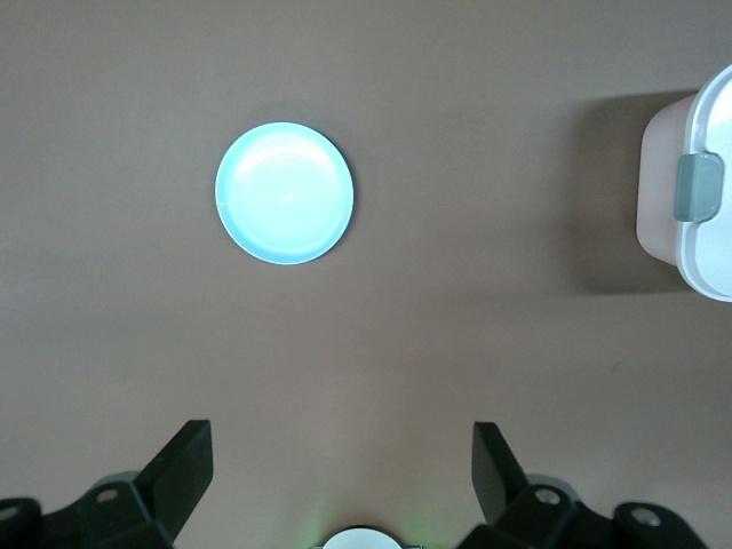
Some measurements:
**Moving forward 0.4 m along where it's aimed, does the hand stay short of the green component?**
No.

**what's the side-to-side gap from the fingers to the green component**
0.326 m right.

**In the wrist camera image, does the gripper need to move up or down to point straight at the green component?**
Up.

